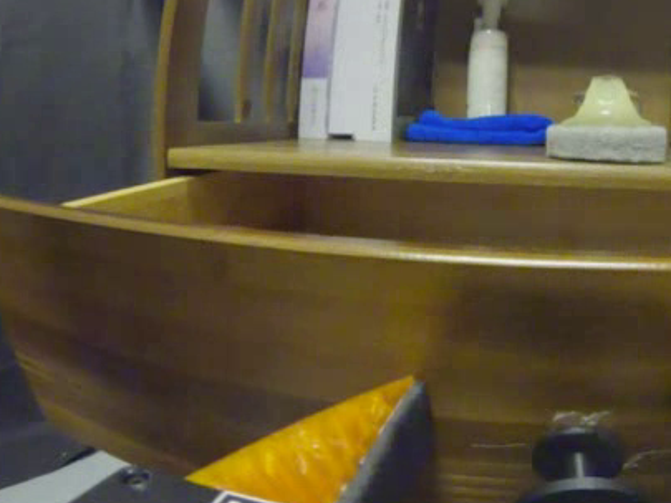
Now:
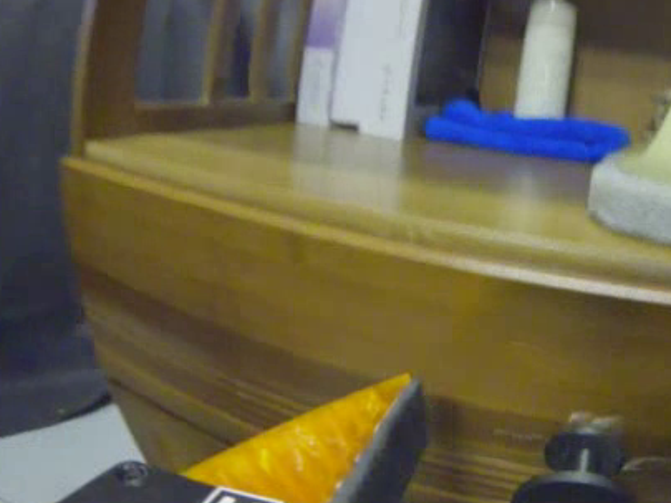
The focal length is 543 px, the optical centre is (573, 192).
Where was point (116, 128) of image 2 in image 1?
[185, 138]
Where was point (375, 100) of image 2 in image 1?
[367, 113]
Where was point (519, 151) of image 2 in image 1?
[482, 142]
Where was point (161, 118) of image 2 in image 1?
[210, 132]
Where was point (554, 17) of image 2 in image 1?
[490, 42]
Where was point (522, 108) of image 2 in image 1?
[475, 113]
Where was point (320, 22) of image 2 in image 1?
[312, 57]
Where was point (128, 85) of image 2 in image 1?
[194, 102]
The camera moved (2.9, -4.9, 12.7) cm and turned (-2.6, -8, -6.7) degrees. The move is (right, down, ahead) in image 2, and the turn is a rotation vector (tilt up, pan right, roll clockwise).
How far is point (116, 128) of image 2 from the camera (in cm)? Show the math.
Match in image 1: (185, 138)
Lens distortion: too large to triangulate
Depth by eye: about 21.0 cm
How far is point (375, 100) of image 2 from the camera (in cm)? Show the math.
Match in image 1: (367, 113)
Lens distortion: too large to triangulate
Depth by eye: about 35.9 cm
